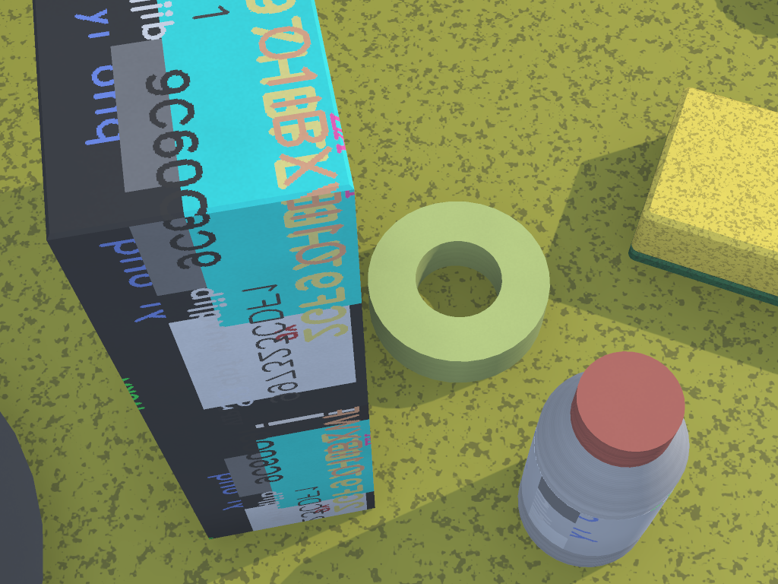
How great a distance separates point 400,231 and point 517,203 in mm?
56

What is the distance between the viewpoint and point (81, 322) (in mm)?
434

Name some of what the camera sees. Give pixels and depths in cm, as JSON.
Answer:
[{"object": "bottle", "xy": [604, 459], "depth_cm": 31.9}]

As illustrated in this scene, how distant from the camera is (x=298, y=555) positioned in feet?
1.284

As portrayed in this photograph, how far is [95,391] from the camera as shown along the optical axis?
42.1 cm

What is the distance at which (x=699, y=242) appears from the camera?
416mm

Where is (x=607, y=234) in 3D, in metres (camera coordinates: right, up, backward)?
(0.086, 0.023, -0.450)

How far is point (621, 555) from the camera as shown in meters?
0.386

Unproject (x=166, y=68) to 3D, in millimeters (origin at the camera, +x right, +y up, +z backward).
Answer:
(-45, 45, -230)

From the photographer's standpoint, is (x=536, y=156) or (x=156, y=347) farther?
(x=536, y=156)

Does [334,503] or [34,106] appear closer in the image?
[334,503]

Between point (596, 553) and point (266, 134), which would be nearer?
point (266, 134)

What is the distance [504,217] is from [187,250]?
0.224 meters

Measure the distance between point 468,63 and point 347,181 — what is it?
287 mm

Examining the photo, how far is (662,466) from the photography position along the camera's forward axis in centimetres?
32.6

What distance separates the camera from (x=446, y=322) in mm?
411

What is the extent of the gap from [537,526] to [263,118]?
0.671 feet

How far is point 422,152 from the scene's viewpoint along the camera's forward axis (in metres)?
0.469
